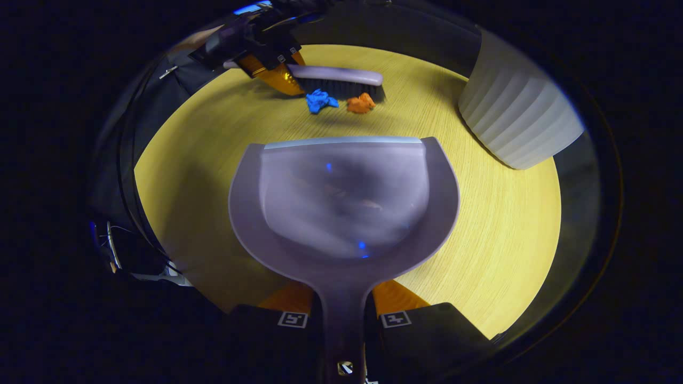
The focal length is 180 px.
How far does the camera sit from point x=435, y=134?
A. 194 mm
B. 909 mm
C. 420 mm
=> A. 194 mm
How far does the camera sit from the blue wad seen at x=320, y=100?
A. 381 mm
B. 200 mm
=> B. 200 mm
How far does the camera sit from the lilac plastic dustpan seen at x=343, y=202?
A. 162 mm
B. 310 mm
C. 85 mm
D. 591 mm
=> A. 162 mm
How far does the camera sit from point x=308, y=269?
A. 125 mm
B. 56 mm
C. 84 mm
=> A. 125 mm
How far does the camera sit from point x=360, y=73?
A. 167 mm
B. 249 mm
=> A. 167 mm
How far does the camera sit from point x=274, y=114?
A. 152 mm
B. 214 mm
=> B. 214 mm
